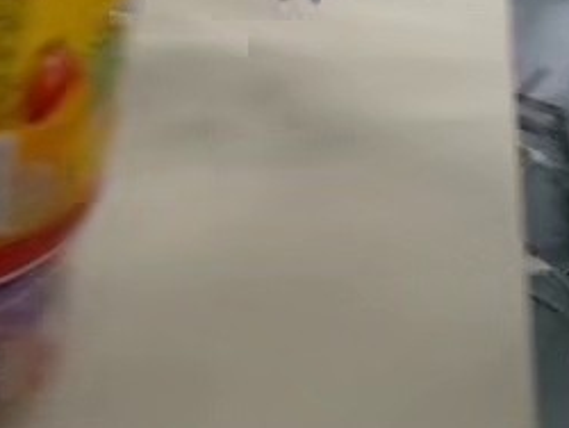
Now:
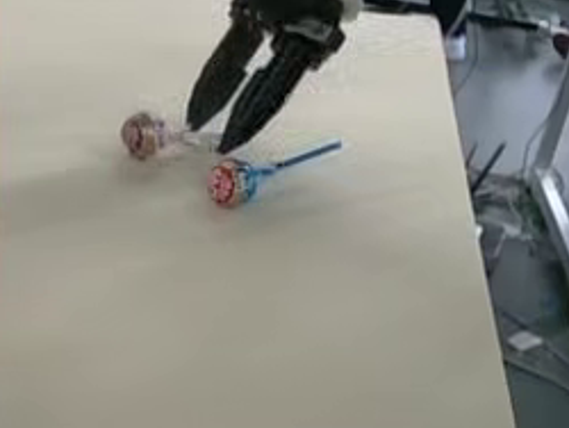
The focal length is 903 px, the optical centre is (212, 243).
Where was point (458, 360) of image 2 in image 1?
[481, 260]
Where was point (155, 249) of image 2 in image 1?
[215, 128]
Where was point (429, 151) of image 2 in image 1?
[476, 67]
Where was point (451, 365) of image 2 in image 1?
[474, 263]
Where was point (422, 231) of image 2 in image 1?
[461, 141]
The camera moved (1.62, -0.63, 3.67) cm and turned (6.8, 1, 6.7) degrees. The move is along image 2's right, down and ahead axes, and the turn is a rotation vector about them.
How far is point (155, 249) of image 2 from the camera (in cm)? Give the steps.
Match in image 1: (215, 128)
Lens distortion: small
Without the rotation = (215, 128) rotated by (-6.8, -1, -6.7) degrees = (192, 237)
Parallax in x = 192 - 155 = 37 px
Pixels from centre = 192 - 212 = -20 px
Depth = (focal length · move right - pixels from centre · move ahead) / parallax = (903 · 1.62 - (-20) · 3.67) / 37 = (1462.86 - (-73.4)) / 37 = 1536.26 / 37 = 41.5 cm
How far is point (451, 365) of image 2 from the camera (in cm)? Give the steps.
Match in image 1: (474, 263)
Lens distortion: small
Without the rotation = (474, 263) rotated by (-6.8, -1, -6.7) degrees = (466, 340)
Parallax in y = 340 - 365 = -25 px
Pixels from centre = 340 - 243 = 97 px
Depth = (focal length · move down - pixels from centre · move ahead) / parallax = (903 · (-0.63) - 97 · 3.67) / (-25) = (-568.89 - 355.99) / (-25) = -924.88 / (-25) = 37.0 cm
